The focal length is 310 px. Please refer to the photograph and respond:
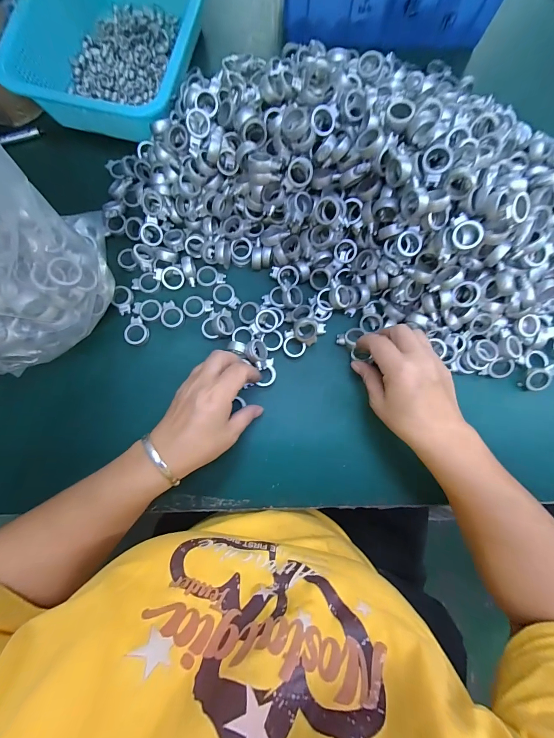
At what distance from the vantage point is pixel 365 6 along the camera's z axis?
1.280 ft

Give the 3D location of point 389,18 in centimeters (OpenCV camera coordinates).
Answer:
(14.7, -45.9, 40.0)

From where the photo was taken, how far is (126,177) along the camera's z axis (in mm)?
372

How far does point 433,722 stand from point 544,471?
0.31 meters

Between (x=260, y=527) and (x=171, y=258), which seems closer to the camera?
(x=260, y=527)

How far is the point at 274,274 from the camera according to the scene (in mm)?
362

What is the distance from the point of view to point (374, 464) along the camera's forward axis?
33.7cm

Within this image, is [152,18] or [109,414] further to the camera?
[152,18]

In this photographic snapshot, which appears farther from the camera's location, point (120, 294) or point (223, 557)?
point (120, 294)

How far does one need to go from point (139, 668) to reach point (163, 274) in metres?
0.34

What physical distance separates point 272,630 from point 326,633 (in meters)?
0.04

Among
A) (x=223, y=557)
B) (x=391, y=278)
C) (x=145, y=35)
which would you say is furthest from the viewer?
(x=145, y=35)

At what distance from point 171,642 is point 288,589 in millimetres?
80

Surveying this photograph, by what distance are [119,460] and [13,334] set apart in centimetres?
14.4

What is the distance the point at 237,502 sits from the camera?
13.06 inches

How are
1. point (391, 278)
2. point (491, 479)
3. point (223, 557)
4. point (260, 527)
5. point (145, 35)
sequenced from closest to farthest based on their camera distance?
point (223, 557)
point (491, 479)
point (260, 527)
point (391, 278)
point (145, 35)

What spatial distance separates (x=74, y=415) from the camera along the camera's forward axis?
1.157ft

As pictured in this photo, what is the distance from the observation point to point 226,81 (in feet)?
1.14

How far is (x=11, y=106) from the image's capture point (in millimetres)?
383

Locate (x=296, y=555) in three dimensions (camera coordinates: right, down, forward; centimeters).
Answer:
(1.5, 15.0, 24.7)

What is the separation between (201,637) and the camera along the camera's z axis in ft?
0.58

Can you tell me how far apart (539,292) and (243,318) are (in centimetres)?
31.7

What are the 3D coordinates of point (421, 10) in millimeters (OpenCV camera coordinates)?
(185, -459, 392)
